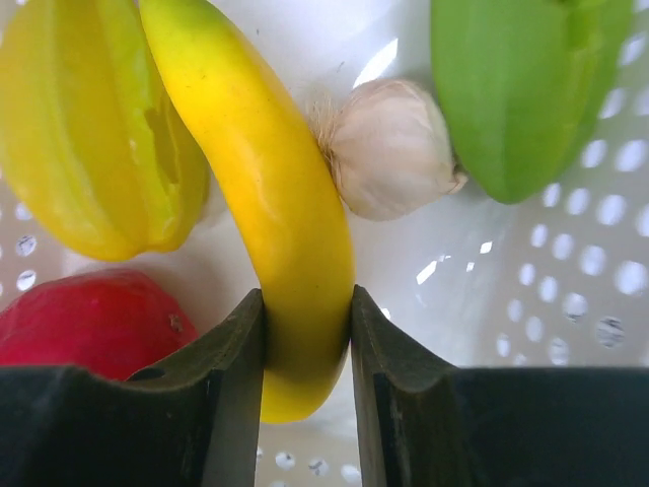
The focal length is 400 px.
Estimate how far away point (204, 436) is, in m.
0.066
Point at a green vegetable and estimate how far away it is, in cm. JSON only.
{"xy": [517, 91], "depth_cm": 11.1}
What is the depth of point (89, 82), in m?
0.119
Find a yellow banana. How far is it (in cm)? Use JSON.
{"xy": [265, 182], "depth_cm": 10.8}
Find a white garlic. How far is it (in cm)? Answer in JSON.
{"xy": [390, 147], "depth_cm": 11.7}
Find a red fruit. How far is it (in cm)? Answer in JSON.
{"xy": [86, 319], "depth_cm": 12.1}
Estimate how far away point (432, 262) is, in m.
0.169
